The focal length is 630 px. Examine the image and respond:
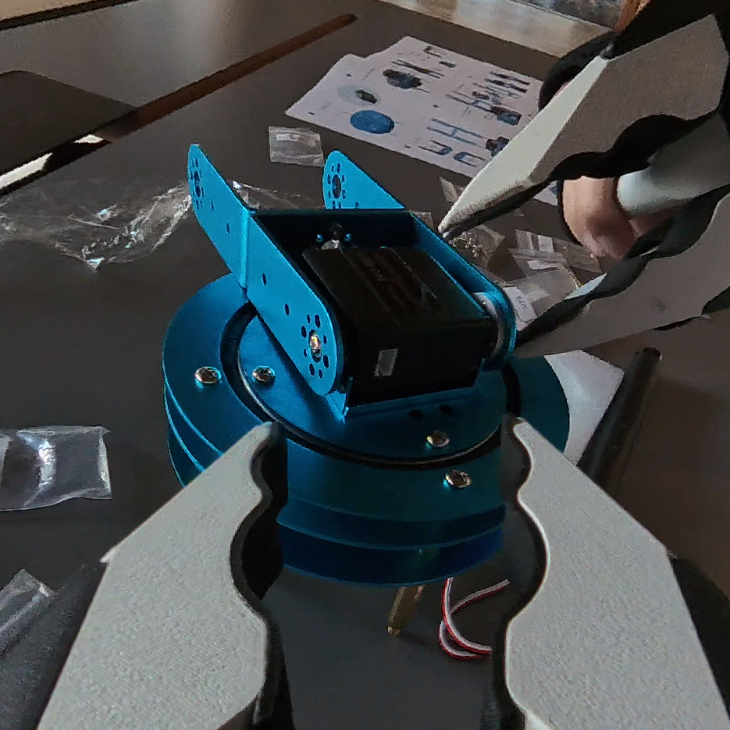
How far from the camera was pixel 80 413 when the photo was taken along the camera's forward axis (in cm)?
25.7

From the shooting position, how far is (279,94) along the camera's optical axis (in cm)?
62.6

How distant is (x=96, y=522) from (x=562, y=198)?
9.22 inches

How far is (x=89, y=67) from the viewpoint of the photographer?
1.890 ft

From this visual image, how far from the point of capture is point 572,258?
47.4cm

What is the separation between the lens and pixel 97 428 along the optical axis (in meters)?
0.25

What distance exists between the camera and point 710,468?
306 mm

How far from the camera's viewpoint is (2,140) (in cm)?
43.9

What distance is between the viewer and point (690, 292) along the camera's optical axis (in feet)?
0.64

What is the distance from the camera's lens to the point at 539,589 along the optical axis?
8.2 centimetres

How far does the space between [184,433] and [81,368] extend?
0.14 m

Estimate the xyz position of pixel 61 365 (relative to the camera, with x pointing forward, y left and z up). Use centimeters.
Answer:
(27.8, 12.7, -0.5)

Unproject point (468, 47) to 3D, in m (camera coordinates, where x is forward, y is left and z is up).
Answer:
(0.964, -0.148, 0.419)

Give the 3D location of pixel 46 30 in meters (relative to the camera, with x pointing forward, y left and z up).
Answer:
(0.628, 0.273, 0.276)
